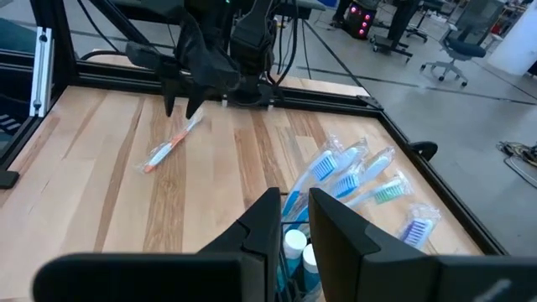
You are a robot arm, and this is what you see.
Is nudging the plastic-wrapped toothbrush at pixel <396, 189> to the left in the camera frame the way to close the gap between it and the gripper?
Yes
Which of the gripper's sides, left or right, faces the blue-bristled toothbrush at pixel <416, 233> from the wrist camera's view?
Right
Suppose someone pokes the plastic-wrapped toothbrush at pixel <396, 189> so it slides right in the picture; does it go toward the centre or away from the centre of the frame?
Away from the centre
